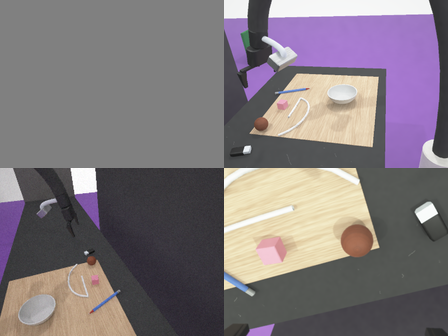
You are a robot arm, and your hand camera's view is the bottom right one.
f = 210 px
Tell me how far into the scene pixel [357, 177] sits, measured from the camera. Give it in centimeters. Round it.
25
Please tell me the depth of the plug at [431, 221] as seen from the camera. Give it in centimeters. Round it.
26
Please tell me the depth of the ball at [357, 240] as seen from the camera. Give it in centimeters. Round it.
25
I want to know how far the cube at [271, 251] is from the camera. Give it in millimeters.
280
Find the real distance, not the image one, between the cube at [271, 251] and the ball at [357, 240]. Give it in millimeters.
116
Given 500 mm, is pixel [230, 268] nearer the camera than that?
Yes
